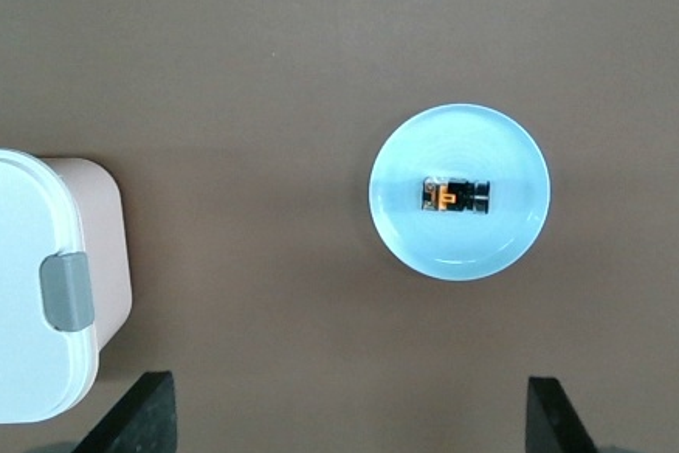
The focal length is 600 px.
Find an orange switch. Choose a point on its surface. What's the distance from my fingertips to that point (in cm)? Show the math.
Where the fingertips would meet: pixel (356, 391), depth ≈ 16.4 cm
Orange switch: pixel (458, 194), depth ≈ 60.4 cm
Forward = object depth - fingertip depth = 60.4 - 16.4 = 44.0 cm
Right of the fingertips ≈ 7.3 cm
Down from the fingertips ≈ -3.8 cm
Straight-line distance = √(forward² + right² + down²) = √(44.0² + 7.3² + (-3.8)²) = 44.8 cm
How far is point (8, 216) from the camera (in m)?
0.484
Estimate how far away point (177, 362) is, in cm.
67.0
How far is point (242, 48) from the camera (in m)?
0.611
